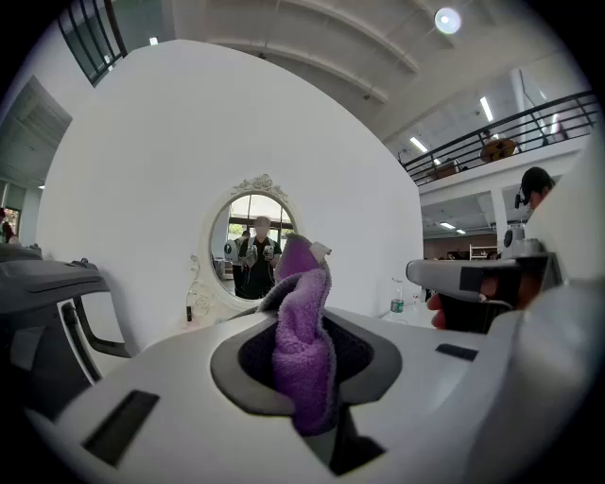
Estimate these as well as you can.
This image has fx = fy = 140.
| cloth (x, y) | (304, 345) |
